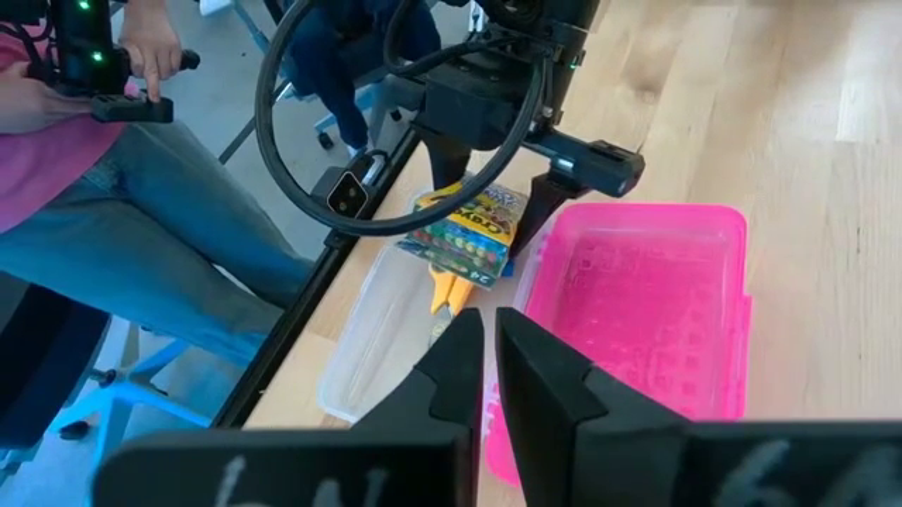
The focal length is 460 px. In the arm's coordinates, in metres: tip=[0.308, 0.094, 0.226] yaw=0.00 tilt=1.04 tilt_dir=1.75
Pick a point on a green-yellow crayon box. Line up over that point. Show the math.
Green-yellow crayon box: pixel (465, 244)
Going straight down, the gripper lands at: (570, 494)
Gap right in the picture ~ -0.039 m
Gap up in the picture ~ 0.136 m
Picture right, in the arm's axes = (cos(yaw), sin(yaw)) = (cos(0.00), sin(0.00)) = (1.000, 0.000)
Picture up, in the arm's axes = (-sin(yaw), cos(yaw)) = (0.000, 1.000)
Move = gap right * picture right + gap up * picture up = -0.039 * (1.000, 0.000) + 0.136 * (0.000, 1.000) = (-0.039, 0.136) m
Target = tip + move = (0.308, 0.094) + (-0.039, 0.136) = (0.269, 0.230) m
Length of the move = sqrt((-0.039)**2 + 0.136**2) = 0.141 m
Already lined up (within 0.02 m)? 0.141 >= 0.02, so no
